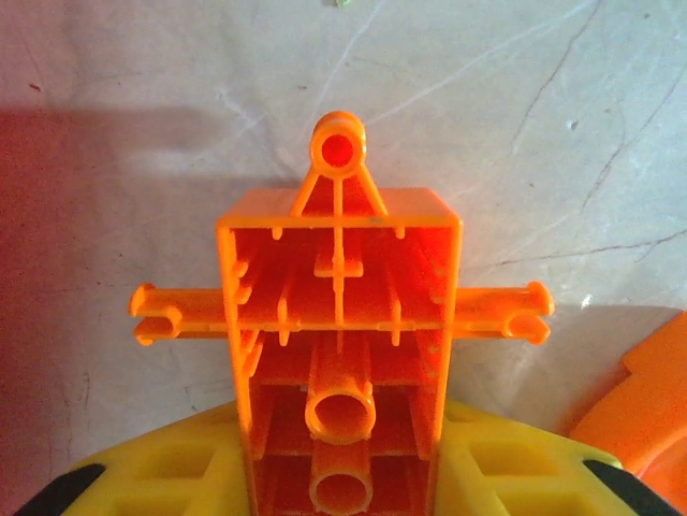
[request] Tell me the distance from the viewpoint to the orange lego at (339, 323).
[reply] 6.1 cm or so.
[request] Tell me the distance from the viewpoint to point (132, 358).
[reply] 9.4 cm or so.
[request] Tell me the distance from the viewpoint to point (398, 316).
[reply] 6.0 cm or so.
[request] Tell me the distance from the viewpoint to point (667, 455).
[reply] 8.1 cm or so.
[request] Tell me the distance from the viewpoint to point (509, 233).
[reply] 7.7 cm or so.
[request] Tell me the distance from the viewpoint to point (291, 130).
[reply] 7.4 cm or so.
